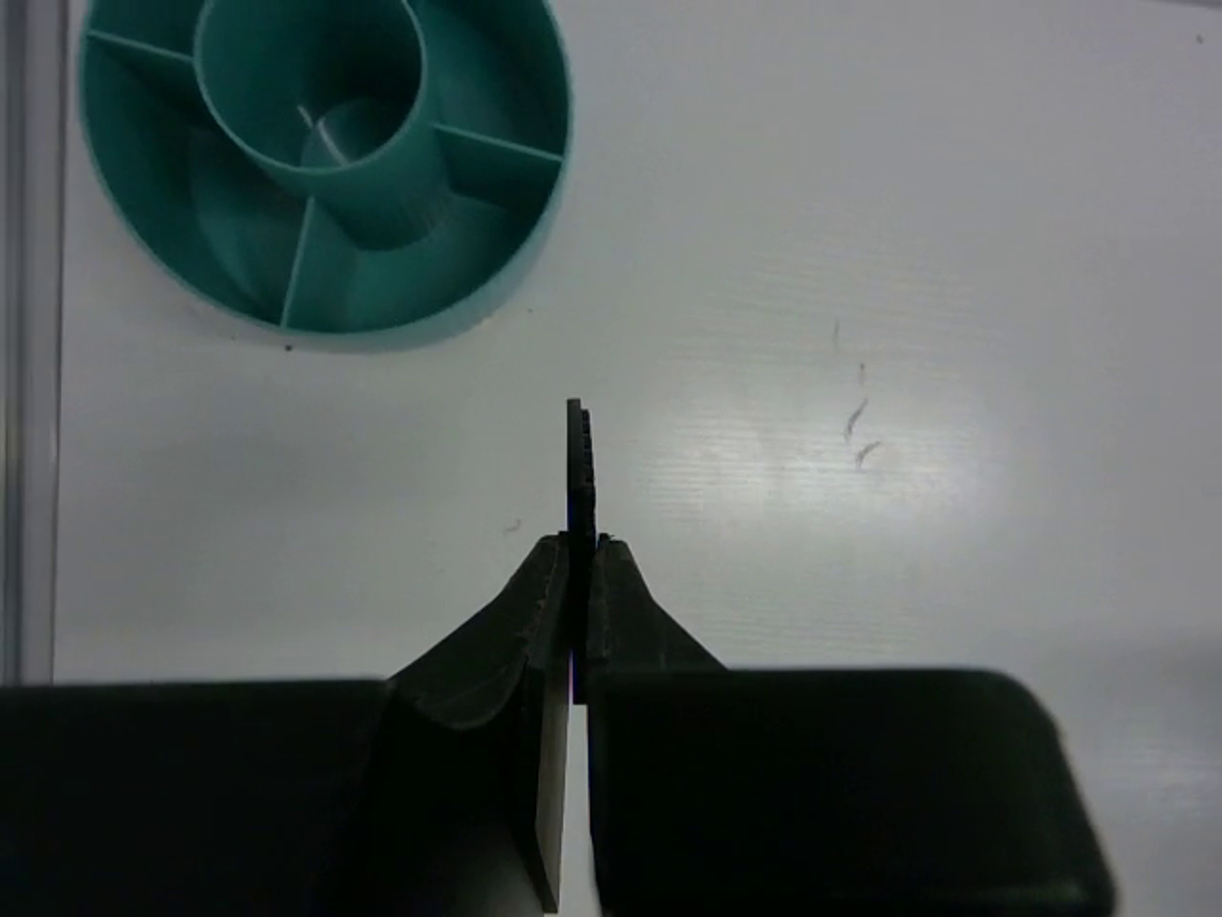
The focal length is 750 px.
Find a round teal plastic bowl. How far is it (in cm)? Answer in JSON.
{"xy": [413, 172], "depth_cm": 24.1}
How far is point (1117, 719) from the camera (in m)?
0.379
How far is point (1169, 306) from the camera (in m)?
0.373
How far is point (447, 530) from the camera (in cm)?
33.2
